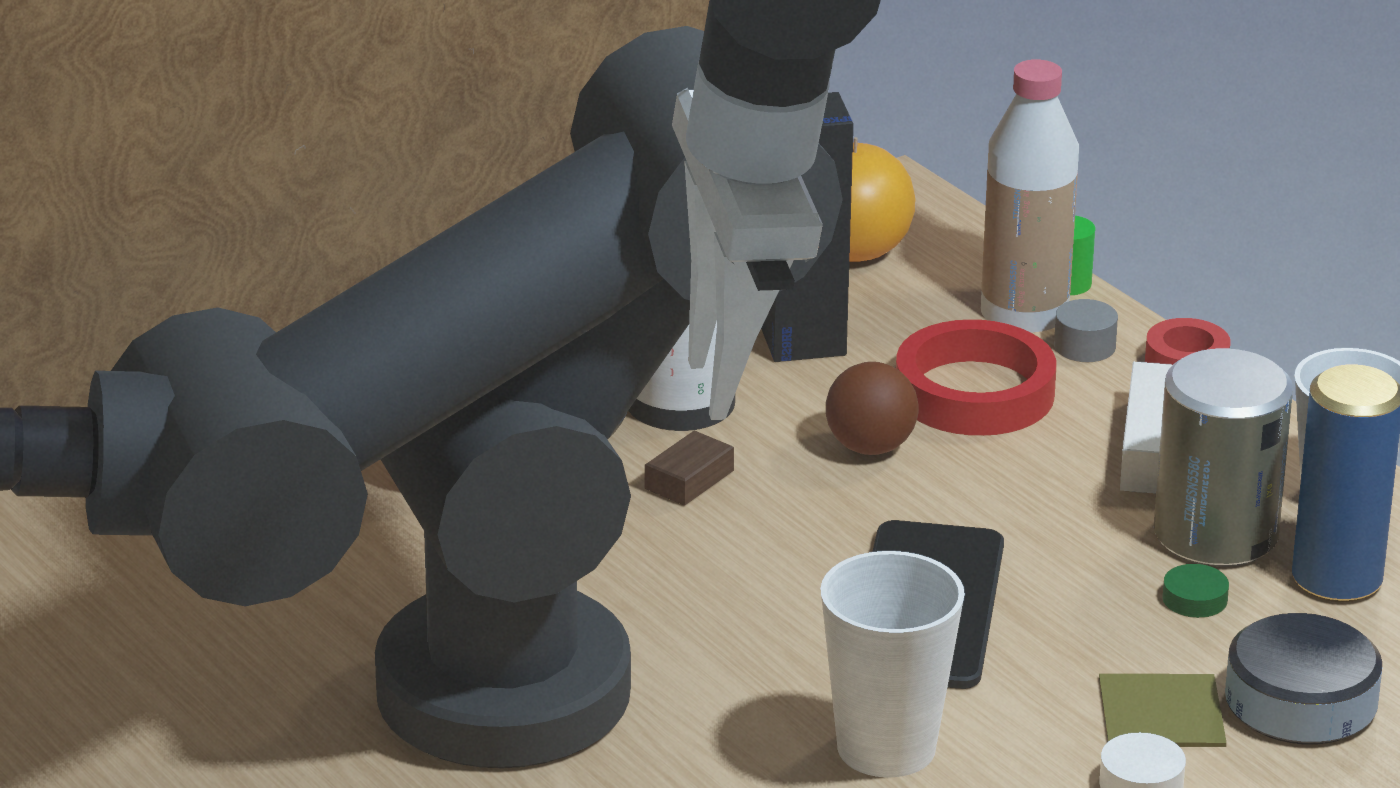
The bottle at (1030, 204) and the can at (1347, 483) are 0.3 m apart.
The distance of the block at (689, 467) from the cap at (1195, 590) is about 0.3 m.
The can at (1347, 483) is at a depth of 2.4 m.
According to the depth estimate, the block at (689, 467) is 2.5 m from the camera.
